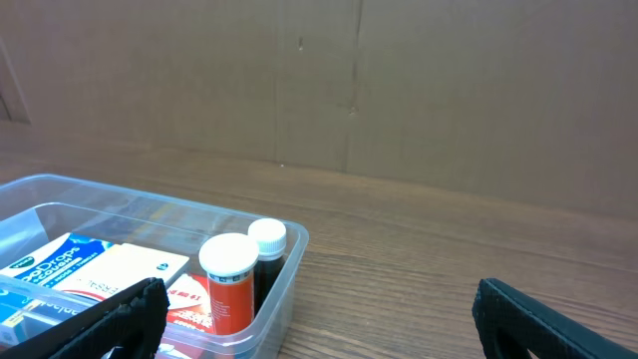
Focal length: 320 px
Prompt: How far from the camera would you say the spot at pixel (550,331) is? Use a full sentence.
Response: From the viewpoint of this photo, the spot at pixel (550,331) is 0.064 m away.

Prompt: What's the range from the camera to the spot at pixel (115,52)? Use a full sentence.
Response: The range from the camera to the spot at pixel (115,52) is 0.674 m.

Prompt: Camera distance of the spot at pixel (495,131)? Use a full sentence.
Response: Along the camera's viewing axis, the spot at pixel (495,131) is 0.542 m out.

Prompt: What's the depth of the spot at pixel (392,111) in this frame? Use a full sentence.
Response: The distance between the lens and the spot at pixel (392,111) is 0.575 m.

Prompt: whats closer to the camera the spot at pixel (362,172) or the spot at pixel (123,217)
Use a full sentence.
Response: Comparing the spot at pixel (362,172) with the spot at pixel (123,217), the nearer to the camera is the spot at pixel (123,217).

